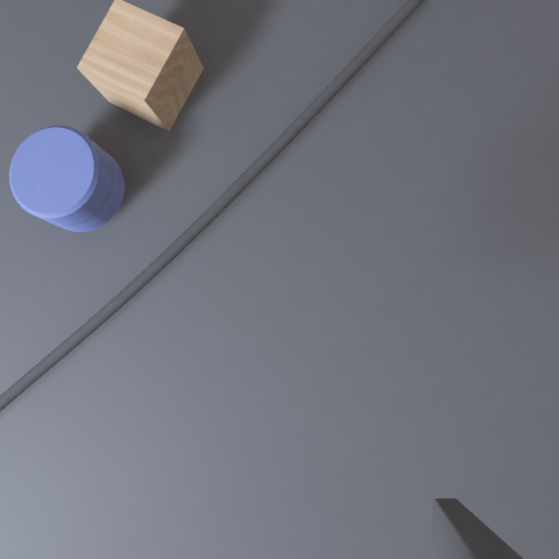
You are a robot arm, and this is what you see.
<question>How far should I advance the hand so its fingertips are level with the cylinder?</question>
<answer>approximately 96 millimetres</answer>
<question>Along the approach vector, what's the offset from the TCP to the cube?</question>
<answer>approximately 102 millimetres</answer>
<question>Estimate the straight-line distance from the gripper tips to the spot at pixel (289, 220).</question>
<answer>approximately 119 millimetres</answer>
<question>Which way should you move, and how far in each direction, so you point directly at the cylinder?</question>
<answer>left by 55 millimetres, up by 63 millimetres</answer>
